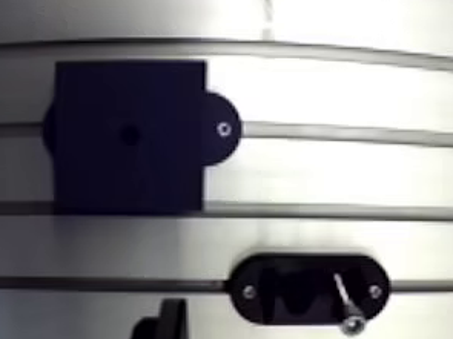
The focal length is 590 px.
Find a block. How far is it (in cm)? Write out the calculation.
Pixel: (105, 172)
Opposite edges: (128, 63), (128, 213)
Apparent size = 213 - 63 = 150 px
Real size ≈ 7.4 cm
Depth = focal length · real size / apparent size = 590 · 7.4 / 150 = 29.1 cm
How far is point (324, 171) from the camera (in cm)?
36.1
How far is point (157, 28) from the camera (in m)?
0.333
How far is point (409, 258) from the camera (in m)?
0.381
